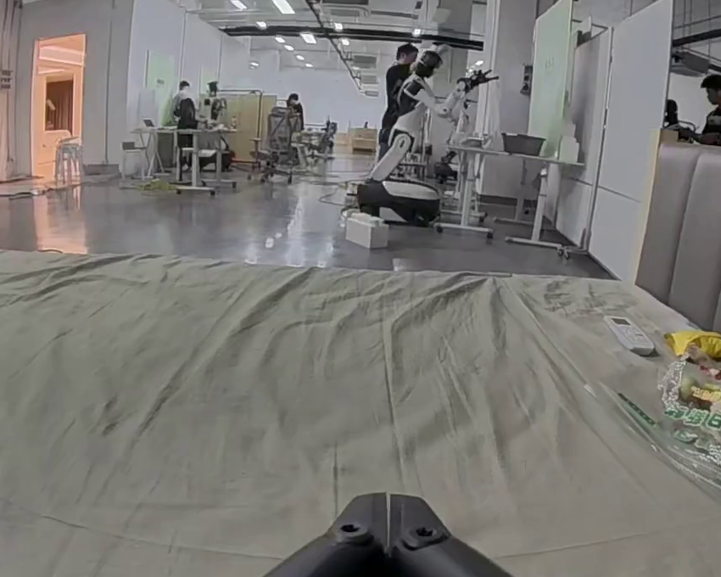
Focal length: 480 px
Is it the case that point [445, 19] is closer to the camera than point [582, 217]? Write 1 for yes and 0 for no.
0
Can you tell how far point [211, 107] is from the camera in meters?
From the viewpoint of this photo, point [211, 107] is 6.15 meters away.
I'd like to know which is nearer the camera: point [97, 277] or point [136, 250].
Of point [97, 277] and point [136, 250], the camera is closer to point [97, 277].
How far back from the lens is point [489, 191] in meters?
Relative to the camera, point [489, 191] sits at a depth of 5.54 meters.
Depth reading at point [420, 249] in meters?
The camera is separated from point [420, 249] by 3.38 meters.
How far from point [420, 249] is point [445, 19] in meters?
The distance separating point [445, 19] and point [420, 249] is roughly 5.27 meters.
If you stretched a string from point [97, 277] straight to point [136, 250], how long would it be in meters?
The straight-line distance between point [97, 277] and point [136, 250] is 2.51 meters.
